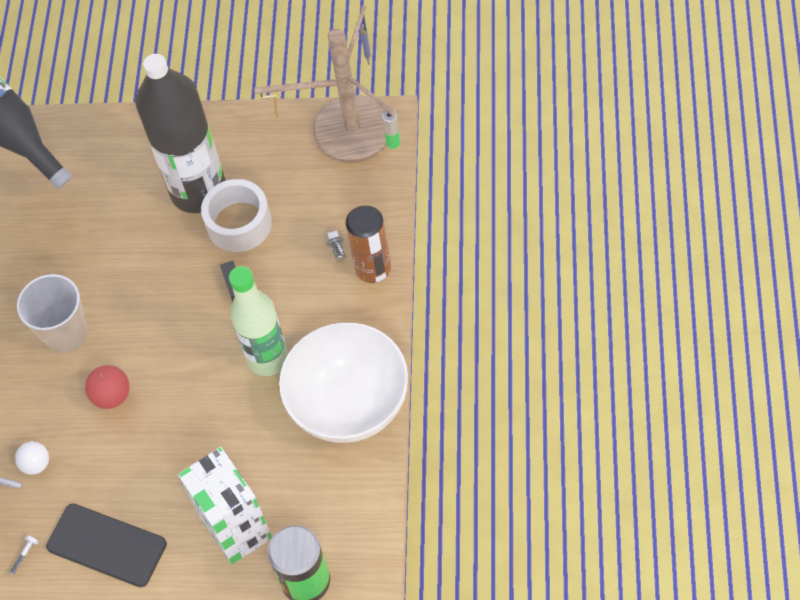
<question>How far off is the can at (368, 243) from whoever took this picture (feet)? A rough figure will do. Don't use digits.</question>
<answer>Seven feet</answer>
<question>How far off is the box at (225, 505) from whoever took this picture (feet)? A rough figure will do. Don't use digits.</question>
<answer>Seven feet</answer>
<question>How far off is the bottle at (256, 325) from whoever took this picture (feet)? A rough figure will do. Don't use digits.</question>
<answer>Seven feet</answer>
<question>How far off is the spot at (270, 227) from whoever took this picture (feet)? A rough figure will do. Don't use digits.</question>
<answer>Eight feet</answer>
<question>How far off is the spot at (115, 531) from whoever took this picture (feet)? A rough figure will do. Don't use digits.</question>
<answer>Seven feet</answer>
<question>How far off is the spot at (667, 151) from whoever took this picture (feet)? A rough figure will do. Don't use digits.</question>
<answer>Ten feet</answer>
